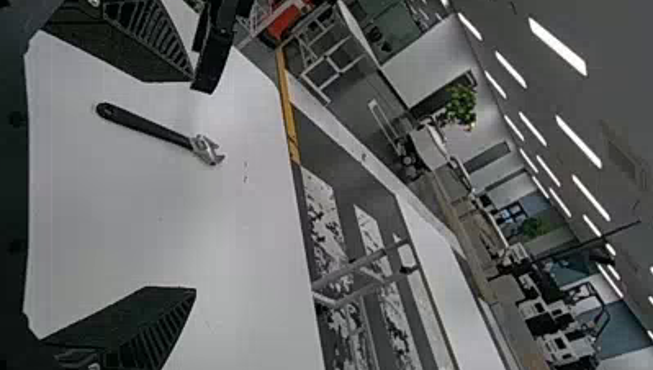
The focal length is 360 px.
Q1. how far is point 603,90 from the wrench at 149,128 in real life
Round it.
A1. 5.3 m

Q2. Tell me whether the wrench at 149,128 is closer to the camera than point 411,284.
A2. yes

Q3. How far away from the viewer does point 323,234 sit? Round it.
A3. 2.4 m

